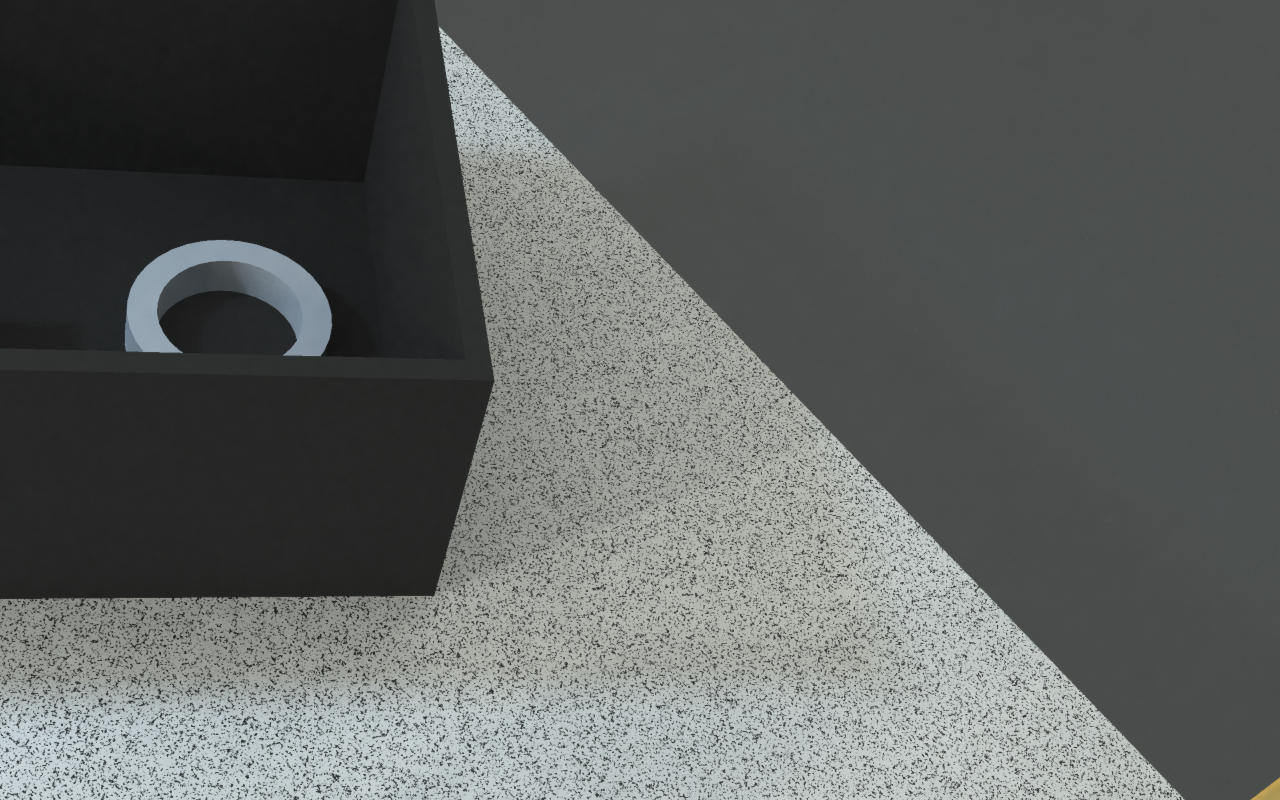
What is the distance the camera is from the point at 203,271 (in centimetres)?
114.4

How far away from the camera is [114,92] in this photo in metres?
1.155

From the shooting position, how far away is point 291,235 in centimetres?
120.0

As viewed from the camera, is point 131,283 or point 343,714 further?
point 131,283

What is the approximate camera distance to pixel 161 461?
94.9 centimetres

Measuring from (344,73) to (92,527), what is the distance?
0.320 metres

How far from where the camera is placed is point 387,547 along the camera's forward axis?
3.379ft

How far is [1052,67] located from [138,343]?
174.3cm

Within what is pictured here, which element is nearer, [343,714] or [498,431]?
[343,714]

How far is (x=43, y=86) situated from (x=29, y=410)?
29.9 centimetres

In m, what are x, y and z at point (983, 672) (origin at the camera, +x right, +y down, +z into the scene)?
(0.181, 0.144, 1.119)

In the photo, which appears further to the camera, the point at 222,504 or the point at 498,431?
the point at 498,431

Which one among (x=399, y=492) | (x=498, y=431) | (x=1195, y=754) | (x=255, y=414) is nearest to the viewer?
(x=255, y=414)

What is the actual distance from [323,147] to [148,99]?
0.103 metres

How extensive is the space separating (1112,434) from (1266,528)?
183 mm

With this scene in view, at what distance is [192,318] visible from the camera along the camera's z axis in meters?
1.144

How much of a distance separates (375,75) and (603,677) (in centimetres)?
36.2

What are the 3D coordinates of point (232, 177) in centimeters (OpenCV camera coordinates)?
(-23.4, -12.8, 121.8)

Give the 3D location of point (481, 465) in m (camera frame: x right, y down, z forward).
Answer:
(-0.084, 0.035, 1.130)

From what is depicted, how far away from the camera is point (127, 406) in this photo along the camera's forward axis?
91.6cm

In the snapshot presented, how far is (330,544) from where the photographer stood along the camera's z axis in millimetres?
1020

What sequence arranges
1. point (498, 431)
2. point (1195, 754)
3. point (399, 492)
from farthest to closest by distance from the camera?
point (1195, 754)
point (498, 431)
point (399, 492)

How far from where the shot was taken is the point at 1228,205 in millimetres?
2520
